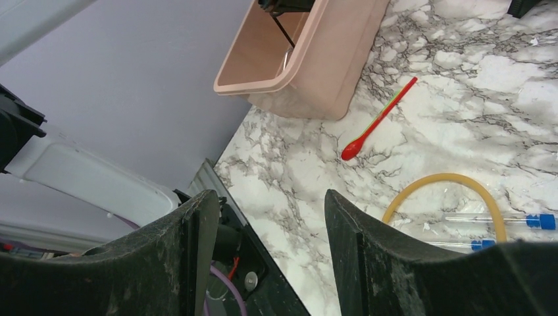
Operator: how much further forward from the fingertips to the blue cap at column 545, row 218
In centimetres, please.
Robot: 3.0 centimeters.
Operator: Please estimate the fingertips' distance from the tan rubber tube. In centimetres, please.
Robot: 23.1 centimeters.
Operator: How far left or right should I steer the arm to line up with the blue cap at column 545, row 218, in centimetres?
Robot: 22.2 centimeters right.
